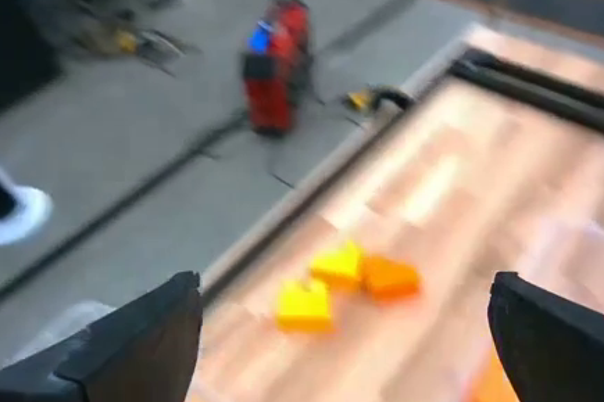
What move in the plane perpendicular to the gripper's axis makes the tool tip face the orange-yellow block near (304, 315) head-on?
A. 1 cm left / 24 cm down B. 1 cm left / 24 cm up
A
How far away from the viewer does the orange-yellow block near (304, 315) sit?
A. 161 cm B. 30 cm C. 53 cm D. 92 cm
C
